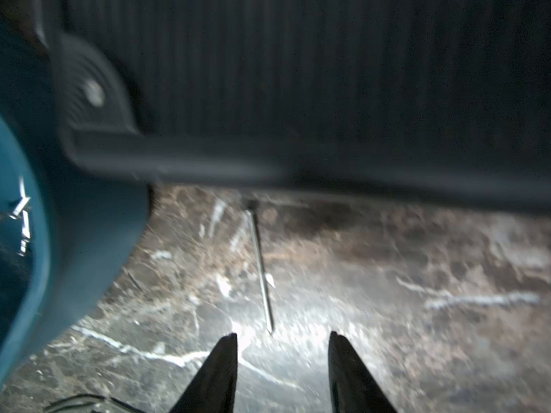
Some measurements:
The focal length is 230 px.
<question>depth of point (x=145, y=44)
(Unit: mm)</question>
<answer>Point (x=145, y=44) sits about 66 mm away.</answer>
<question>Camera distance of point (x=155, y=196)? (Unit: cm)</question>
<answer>Close to 14.8 cm.</answer>
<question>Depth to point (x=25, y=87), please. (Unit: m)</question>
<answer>It's about 0.102 m away.</answer>
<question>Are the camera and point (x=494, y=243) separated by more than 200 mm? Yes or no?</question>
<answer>No.</answer>
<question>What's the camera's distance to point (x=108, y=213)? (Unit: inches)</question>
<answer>Its depth is about 4.4 in.</answer>
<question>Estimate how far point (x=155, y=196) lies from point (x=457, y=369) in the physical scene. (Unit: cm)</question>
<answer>That's roughly 19.4 cm.</answer>
